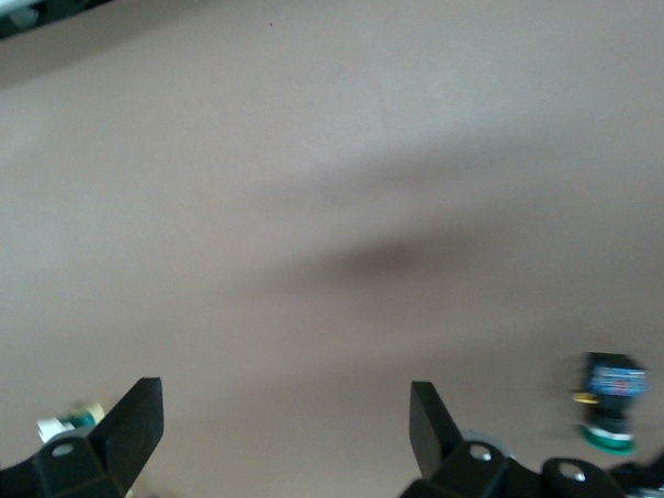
**Question:** tcp to the switch near (69, 420) along the approach axis, how far
**Answer:** 283 mm

**Question:** By how much, and which way, is the switch near (69, 420) off to the side of the gripper?
**Answer:** left by 261 mm

